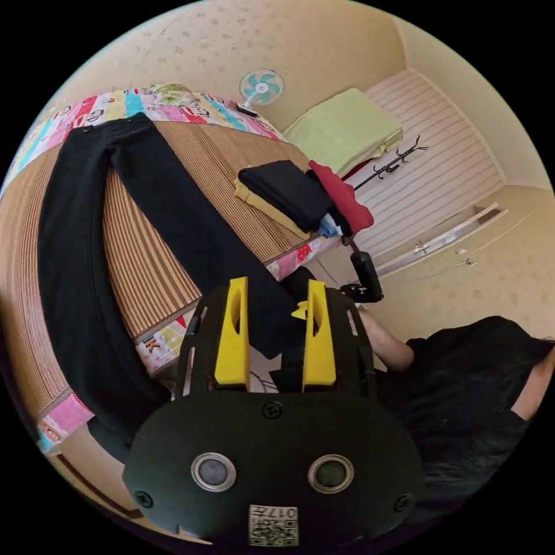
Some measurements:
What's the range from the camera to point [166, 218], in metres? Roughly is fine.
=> 0.28
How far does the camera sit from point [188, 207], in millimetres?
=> 314
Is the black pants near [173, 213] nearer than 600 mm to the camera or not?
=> Yep.
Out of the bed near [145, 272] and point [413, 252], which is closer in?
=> bed near [145, 272]
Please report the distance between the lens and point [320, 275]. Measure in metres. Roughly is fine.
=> 1.66
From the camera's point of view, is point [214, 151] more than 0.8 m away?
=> Nope.
